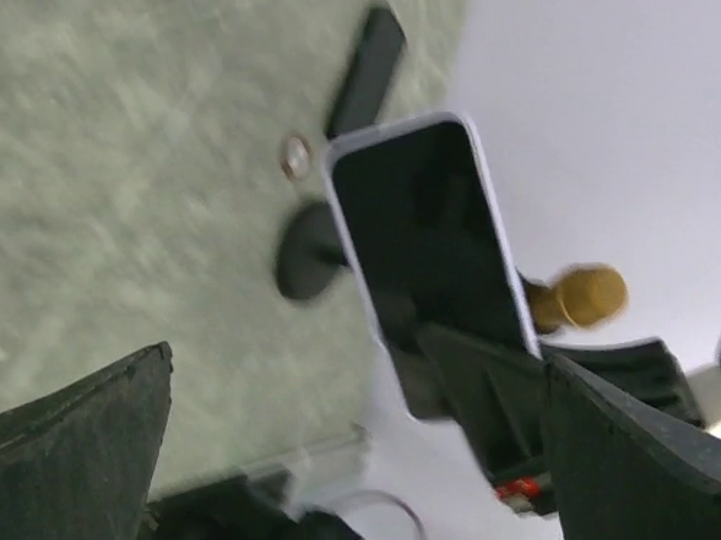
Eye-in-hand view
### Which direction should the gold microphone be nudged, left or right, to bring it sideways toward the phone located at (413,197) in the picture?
left

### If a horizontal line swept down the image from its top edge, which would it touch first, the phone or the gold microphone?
the phone

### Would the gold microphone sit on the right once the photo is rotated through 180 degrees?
no

